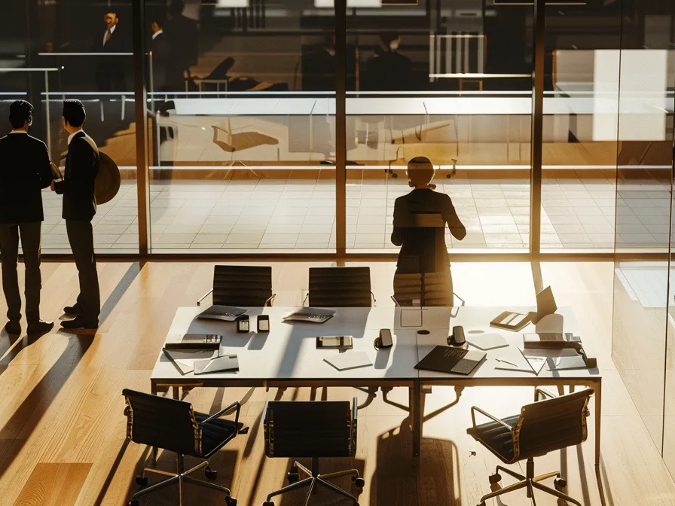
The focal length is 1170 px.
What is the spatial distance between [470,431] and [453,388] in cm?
150

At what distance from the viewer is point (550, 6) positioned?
409 inches

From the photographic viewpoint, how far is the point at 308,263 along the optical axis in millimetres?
11022

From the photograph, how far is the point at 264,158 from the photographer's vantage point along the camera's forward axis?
1093 cm

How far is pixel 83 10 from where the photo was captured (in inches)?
417

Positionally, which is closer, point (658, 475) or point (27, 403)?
point (658, 475)

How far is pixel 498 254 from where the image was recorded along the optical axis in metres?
11.0

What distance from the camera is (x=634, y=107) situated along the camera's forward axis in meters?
7.62

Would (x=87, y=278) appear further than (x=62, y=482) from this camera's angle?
Yes

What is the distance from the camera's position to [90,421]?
284 inches

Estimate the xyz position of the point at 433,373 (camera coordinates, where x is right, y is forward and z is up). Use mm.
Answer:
(526, 6385, -662)

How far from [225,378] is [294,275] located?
13.9 feet

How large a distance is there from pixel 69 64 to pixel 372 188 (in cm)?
299

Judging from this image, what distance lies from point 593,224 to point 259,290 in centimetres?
430

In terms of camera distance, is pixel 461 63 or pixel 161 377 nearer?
pixel 161 377

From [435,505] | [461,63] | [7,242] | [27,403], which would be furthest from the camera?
[461,63]

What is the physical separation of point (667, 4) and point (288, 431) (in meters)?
3.93

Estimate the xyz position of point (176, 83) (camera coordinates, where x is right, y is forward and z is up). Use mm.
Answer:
(-1466, 10724, 1550)

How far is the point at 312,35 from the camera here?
10.6 m

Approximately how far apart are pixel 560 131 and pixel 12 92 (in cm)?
502

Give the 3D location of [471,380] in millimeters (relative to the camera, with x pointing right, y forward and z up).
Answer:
(733, 6351, -696)

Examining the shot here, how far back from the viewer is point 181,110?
1080cm

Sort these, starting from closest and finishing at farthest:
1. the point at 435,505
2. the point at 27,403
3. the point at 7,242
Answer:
the point at 435,505 < the point at 27,403 < the point at 7,242
